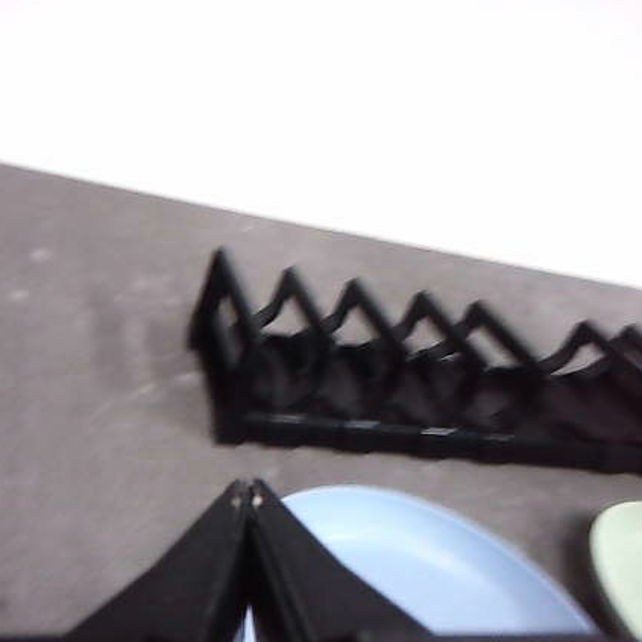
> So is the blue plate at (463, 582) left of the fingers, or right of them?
right
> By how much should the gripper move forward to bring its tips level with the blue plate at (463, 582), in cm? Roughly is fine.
approx. 20 centimeters
